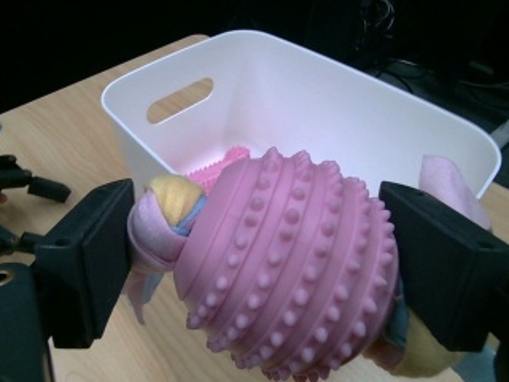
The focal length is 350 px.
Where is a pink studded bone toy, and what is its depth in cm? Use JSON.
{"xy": [275, 247], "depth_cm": 6.9}
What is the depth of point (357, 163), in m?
0.331
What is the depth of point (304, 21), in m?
1.153
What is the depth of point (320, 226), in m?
0.070
